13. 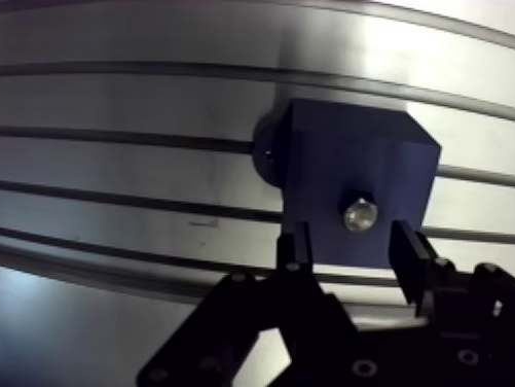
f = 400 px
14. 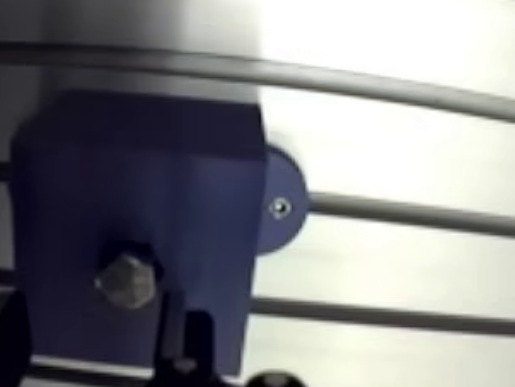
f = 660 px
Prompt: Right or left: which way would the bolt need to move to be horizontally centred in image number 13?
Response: Left

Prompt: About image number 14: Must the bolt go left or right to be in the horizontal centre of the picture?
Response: Right

